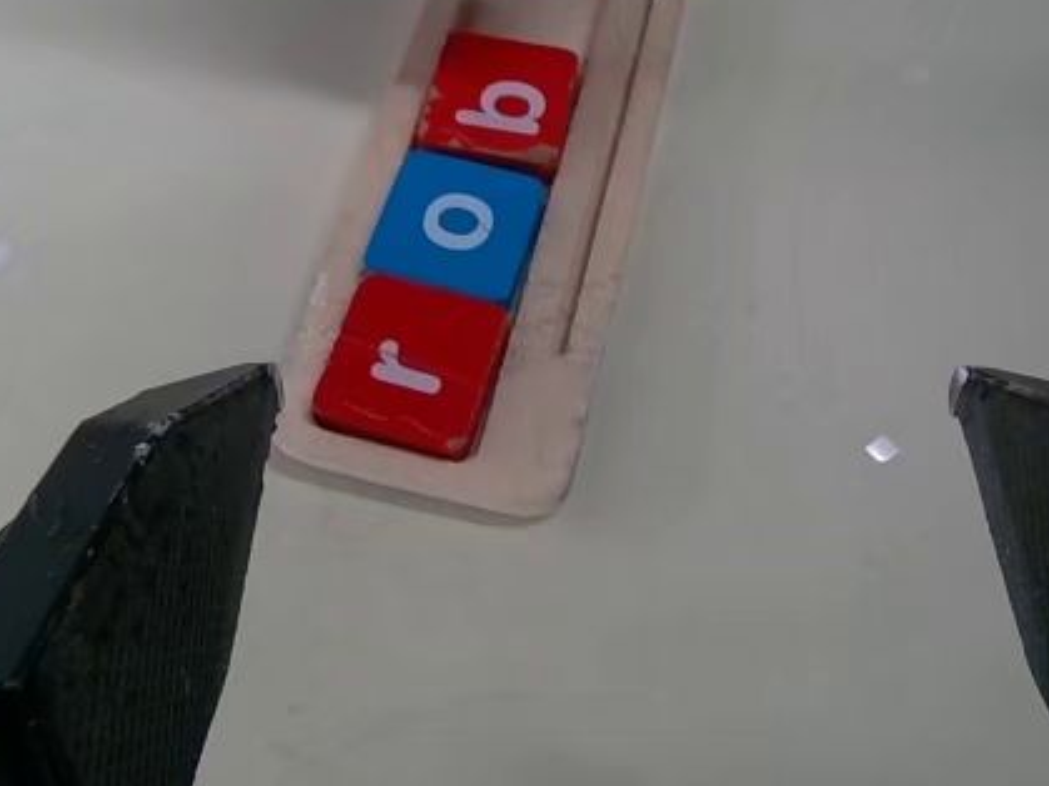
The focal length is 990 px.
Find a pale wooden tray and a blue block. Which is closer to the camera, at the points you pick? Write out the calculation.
Pale wooden tray: pixel (609, 1), depth ≈ 23.4 cm
Blue block: pixel (459, 226), depth ≈ 20.1 cm
Comparison: 20.1 < 23.4
Closer: blue block
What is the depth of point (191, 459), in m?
0.079
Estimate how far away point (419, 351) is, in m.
0.190
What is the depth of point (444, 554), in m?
0.179
